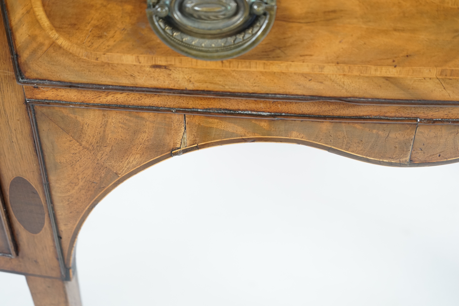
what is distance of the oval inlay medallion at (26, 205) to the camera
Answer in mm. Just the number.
279

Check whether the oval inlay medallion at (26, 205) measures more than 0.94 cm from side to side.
Yes.

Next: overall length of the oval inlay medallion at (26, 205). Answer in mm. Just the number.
39

